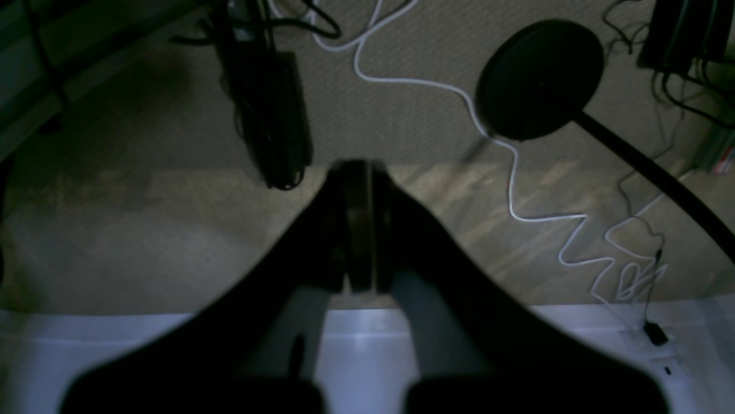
In the comparison between point (200,300) and point (606,73), the closer to the camera is point (606,73).
The distance separating point (731,188) and point (352,321) is roughly 1184 millimeters.
Between point (316,91) and point (670,369), the one closer to the camera is point (316,91).
Measured point to point, point (155,57) and point (200,300) are 752 millimeters apart.
Between point (731,188) and point (155,57), the one that lies farther from the camera is point (731,188).
